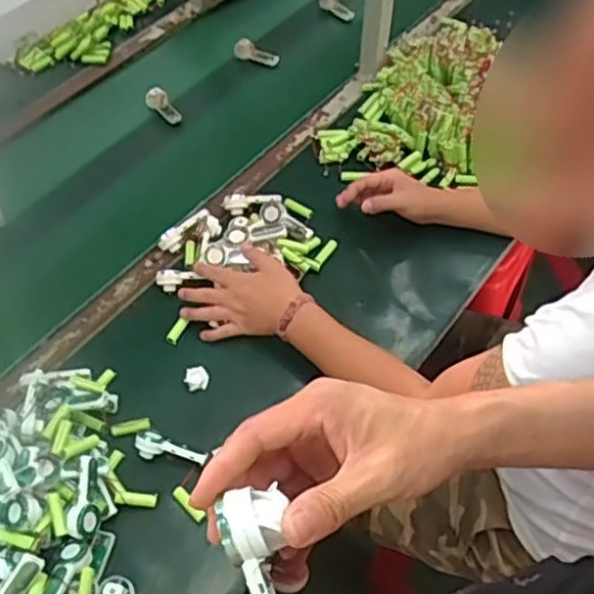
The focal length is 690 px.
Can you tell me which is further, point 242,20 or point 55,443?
point 242,20

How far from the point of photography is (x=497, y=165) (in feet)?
3.991

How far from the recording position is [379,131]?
1.241 metres

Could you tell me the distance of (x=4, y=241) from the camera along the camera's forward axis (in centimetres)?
113.0

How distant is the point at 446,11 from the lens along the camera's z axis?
5.069 feet

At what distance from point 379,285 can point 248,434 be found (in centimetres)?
73.0

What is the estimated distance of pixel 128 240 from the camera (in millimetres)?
1246

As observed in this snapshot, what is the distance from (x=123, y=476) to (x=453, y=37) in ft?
3.428

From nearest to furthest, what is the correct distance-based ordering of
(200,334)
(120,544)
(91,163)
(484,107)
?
(120,544) → (200,334) → (484,107) → (91,163)

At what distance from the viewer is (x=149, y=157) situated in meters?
1.304

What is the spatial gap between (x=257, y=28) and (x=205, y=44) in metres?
0.149

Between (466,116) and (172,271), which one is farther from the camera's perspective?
(466,116)

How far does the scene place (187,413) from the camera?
0.912 meters

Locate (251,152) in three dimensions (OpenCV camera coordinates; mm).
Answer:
(-90, -283, 1389)

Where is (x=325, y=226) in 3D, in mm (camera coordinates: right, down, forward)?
(45, -112, 1130)

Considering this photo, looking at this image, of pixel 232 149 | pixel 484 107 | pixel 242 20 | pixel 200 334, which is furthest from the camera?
pixel 242 20

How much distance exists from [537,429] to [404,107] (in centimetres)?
94.6

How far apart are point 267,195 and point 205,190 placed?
8.70 inches

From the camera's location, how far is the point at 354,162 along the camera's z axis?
1.221 meters

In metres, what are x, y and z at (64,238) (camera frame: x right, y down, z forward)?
(-0.400, -0.100, 1.182)

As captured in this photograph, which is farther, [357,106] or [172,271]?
[357,106]

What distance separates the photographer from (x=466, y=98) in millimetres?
1287

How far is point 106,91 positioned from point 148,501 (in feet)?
2.823
